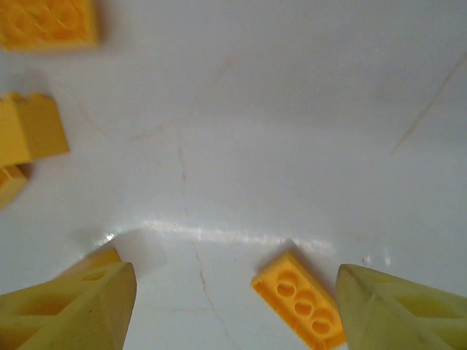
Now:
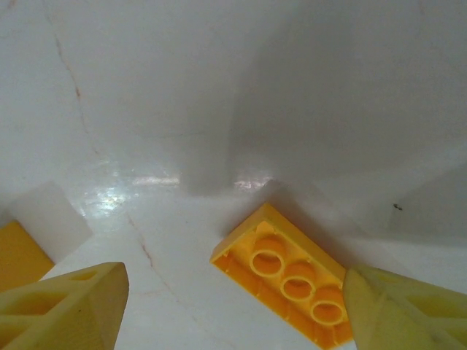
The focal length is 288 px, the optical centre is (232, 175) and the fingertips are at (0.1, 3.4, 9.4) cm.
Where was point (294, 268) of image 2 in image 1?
[302, 294]
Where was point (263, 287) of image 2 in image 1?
[280, 306]
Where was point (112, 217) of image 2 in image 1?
[185, 252]
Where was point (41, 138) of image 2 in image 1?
[151, 198]
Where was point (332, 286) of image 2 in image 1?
[325, 309]
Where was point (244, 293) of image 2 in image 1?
[268, 309]
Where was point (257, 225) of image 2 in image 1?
[282, 264]
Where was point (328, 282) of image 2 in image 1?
[323, 306]
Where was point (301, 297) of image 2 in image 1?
[305, 315]
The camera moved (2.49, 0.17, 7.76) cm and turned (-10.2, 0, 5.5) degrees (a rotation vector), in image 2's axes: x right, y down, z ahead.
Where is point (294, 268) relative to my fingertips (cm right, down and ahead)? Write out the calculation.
Match in image 1: (302, 294)
Lens distortion: small
Without the rotation = (302, 294) rotated by (10.2, 0, -5.5) degrees = (306, 231)
Disparity in y = 231 - 268 = -37 px
Pixels from centre = 231 - 175 = 56 px
Depth = (focal length * move down - pixels from centre * move ahead) / disparity = (288 * 0.17 - 56 * 7.76) / (-37) = (48.96 - 434.56) / (-37) = -385.6 / (-37) = 10.4 cm
Right of the camera = (x - centre x) * depth / focal length = (294 - 232) * 10.4 / 288 = 2.2 cm
Down from the camera = (y - centre y) * depth / focal length = (268 - 175) * 10.4 / 288 = 3.4 cm
Offset = (right, down, depth) - fingertips = (2.2, 3.4, 10.4) - (0.1, 3.4, 9.4) = (2.1, 0.0, 1.0) cm
Is that point where the fingertips would close? maybe
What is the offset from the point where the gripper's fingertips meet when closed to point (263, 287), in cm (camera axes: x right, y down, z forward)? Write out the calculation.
Match in image 1: (280, 306)
Lens distortion: small
Without the rotation = (280, 306) rotated by (10.2, 0, -5.5) degrees = (286, 244)
Disparity in y = 244 - 287 = -43 px
Pixels from centre = 244 - 175 = 69 px
Depth = (focal length * move down - pixels from centre * move ahead) / disparity = (288 * 0.17 - 69 * 7.76) / (-43) = (48.96 - 535.44) / (-43) = -486.48 / (-43) = 11.3 cm
Right of the camera = (x - centre x) * depth / focal length = (263 - 232) * 11.3 / 288 = 1.2 cm
Down from the camera = (y - centre y) * depth / focal length = (287 - 175) * 11.3 / 288 = 4.4 cm
Offset = (right, down, depth) - fingertips = (1.2, 4.4, 11.3) - (0.1, 3.4, 9.4) = (1.1, 1.0, 1.9) cm
Is that point where the fingertips would close? no
